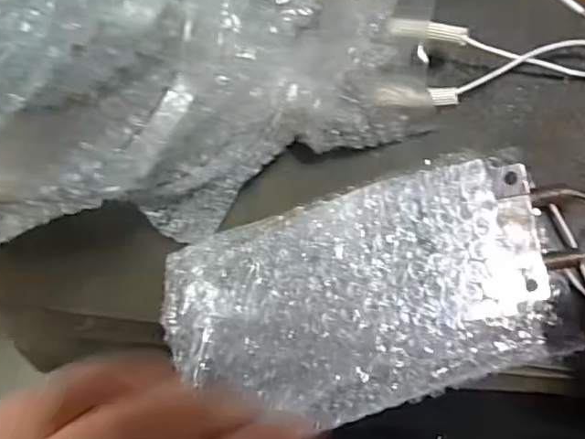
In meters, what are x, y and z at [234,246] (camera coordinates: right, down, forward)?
(-0.023, 0.012, 0.240)

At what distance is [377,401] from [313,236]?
0.233 ft

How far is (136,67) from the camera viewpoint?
151 mm

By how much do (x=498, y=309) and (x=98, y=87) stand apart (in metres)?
0.159

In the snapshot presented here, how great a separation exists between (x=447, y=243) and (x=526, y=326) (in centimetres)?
4.6

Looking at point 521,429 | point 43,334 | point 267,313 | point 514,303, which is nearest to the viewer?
point 514,303

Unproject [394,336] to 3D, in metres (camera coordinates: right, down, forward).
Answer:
(0.042, 0.047, 0.216)

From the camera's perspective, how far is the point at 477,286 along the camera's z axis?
8.32 inches

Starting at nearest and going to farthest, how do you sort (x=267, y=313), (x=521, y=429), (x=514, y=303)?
(x=514, y=303) < (x=267, y=313) < (x=521, y=429)

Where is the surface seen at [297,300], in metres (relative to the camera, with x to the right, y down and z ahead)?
(0.003, 0.033, 0.228)

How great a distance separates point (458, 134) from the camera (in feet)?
0.816

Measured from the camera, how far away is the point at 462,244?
215 millimetres

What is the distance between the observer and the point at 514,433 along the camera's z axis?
26.8 cm

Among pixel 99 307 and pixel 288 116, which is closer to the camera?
pixel 288 116

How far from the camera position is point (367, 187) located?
22.7 centimetres

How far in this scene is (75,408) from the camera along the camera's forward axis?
143 mm

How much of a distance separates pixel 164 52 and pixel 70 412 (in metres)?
0.093

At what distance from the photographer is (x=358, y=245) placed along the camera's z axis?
22.5cm

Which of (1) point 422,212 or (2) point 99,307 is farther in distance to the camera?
(2) point 99,307

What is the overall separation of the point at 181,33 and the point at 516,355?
0.540ft

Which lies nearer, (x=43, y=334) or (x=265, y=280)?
(x=265, y=280)

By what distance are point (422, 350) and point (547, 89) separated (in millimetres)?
133

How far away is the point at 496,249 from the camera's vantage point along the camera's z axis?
0.211 m
